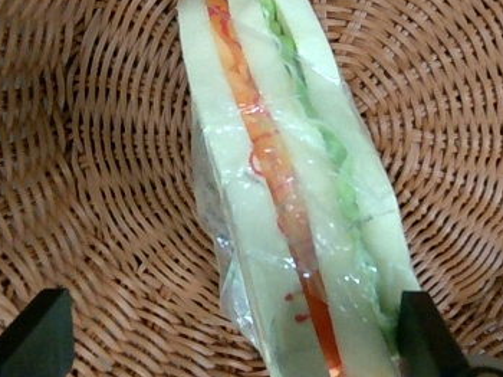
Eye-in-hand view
- What is the two-direction offset between the gripper axis and the sandwich?
- 0.018 m to the right and 0.033 m up.
- So how far away from us is the sandwich in this picture?
- 0.156 m.
